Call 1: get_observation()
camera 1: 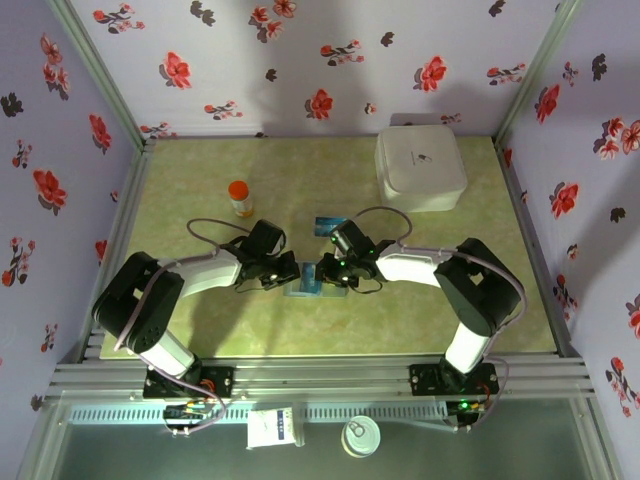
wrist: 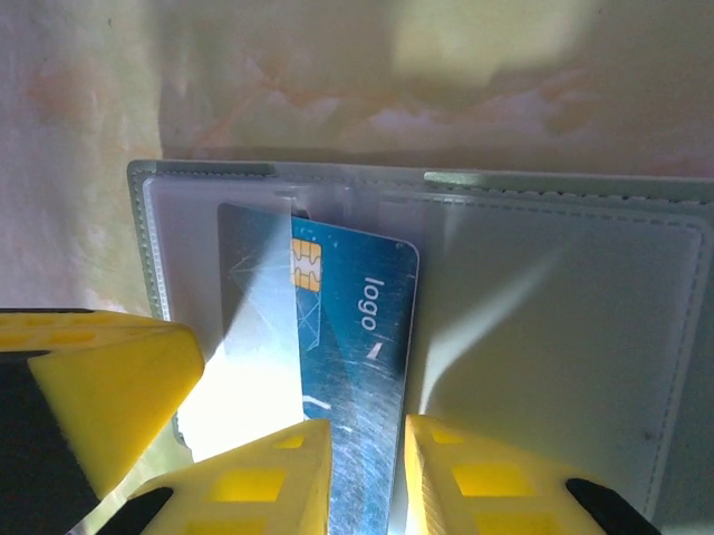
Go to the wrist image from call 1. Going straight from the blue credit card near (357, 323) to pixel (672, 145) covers 6.3 cm.
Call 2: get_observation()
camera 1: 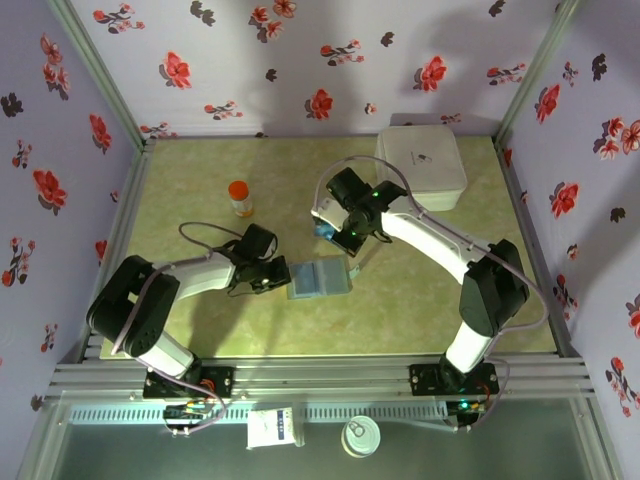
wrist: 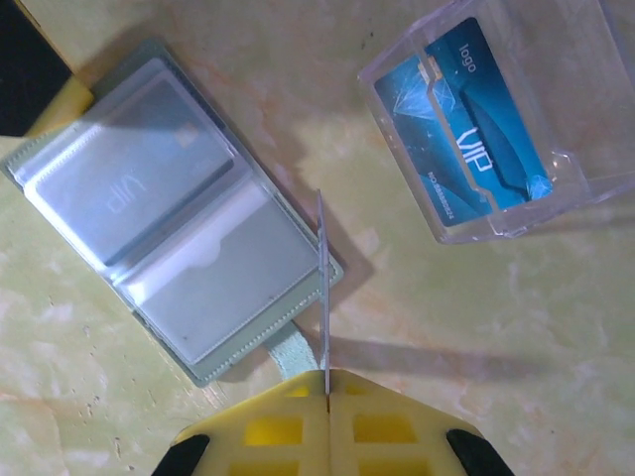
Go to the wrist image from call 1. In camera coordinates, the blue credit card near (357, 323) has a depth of 9.3 cm.
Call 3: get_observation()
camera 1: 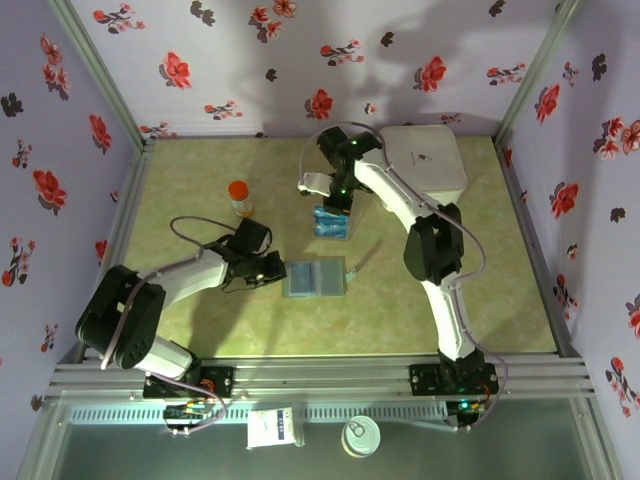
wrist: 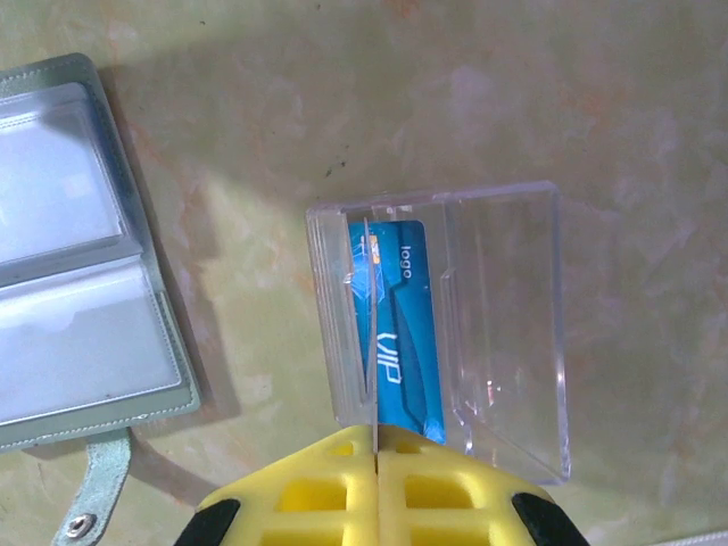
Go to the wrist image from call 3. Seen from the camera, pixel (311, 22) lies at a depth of 18.0 cm.
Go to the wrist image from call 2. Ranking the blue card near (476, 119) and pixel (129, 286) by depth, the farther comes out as pixel (129, 286).
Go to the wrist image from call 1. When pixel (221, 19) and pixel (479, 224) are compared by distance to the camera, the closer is pixel (479, 224).
